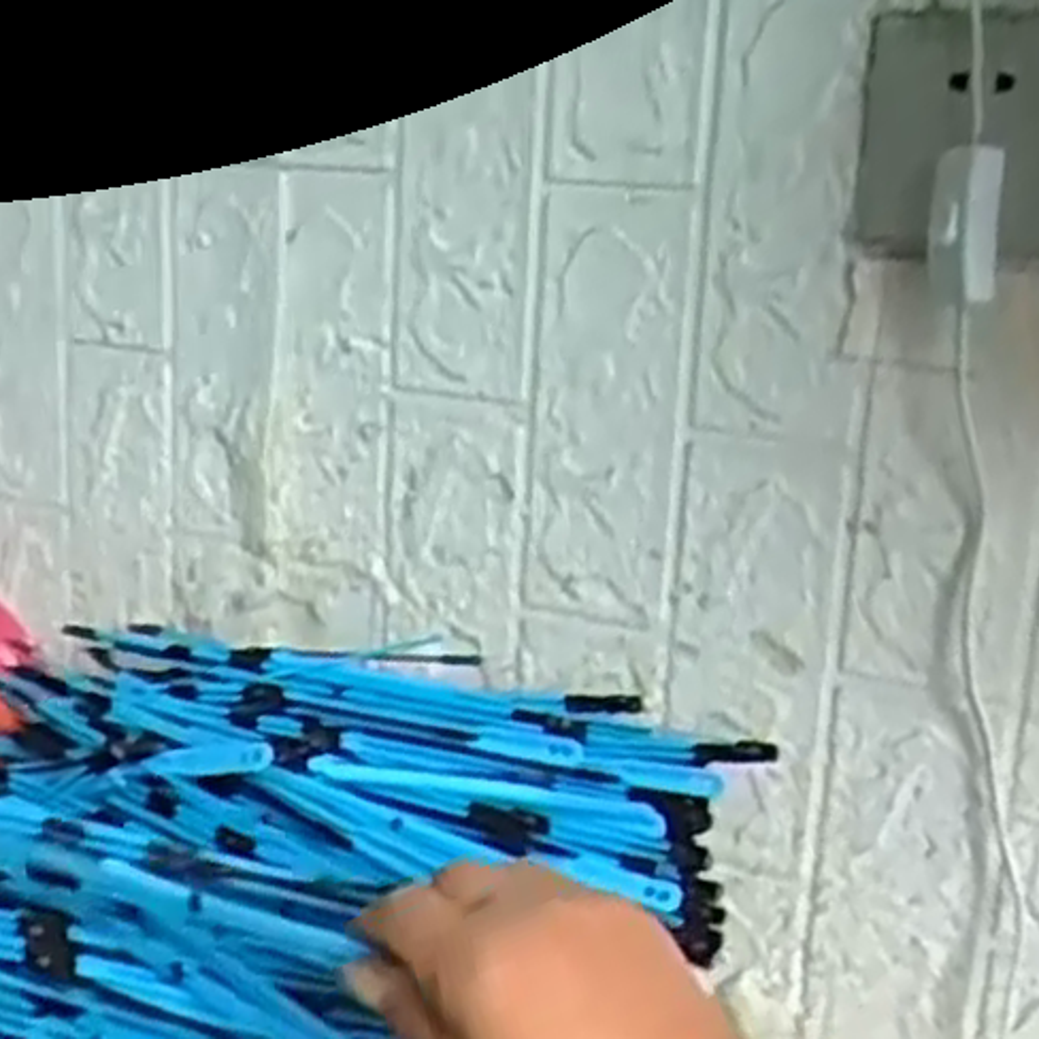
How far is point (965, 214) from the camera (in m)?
0.54
